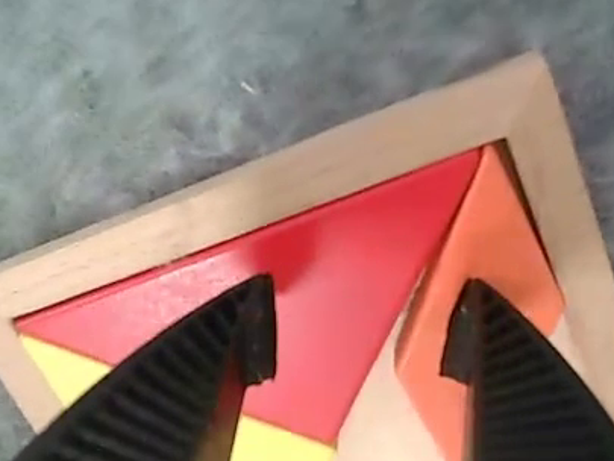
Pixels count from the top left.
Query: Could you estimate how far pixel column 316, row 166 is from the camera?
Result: 11.9 cm.
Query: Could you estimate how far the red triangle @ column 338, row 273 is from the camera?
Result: 12.6 cm.
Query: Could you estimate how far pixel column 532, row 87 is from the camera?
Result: 11.0 cm.
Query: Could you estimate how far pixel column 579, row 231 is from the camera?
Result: 11.9 cm.
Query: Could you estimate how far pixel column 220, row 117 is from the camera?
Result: 12.7 cm.
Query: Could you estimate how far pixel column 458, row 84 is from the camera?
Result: 11.4 cm.
